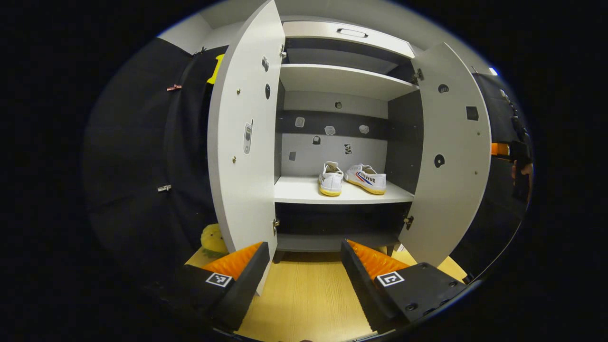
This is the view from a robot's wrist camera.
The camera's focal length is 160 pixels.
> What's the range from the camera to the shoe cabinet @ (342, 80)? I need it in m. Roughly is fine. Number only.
0.45
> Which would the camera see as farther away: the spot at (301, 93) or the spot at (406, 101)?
spot at (301, 93)
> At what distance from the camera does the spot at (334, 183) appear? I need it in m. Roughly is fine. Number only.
0.43
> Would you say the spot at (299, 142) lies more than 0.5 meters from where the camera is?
Yep.
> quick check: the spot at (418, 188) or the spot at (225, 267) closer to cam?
spot at (225, 267)
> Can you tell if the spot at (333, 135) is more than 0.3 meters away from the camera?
Yep.
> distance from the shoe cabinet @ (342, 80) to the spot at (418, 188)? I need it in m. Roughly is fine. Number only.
0.50
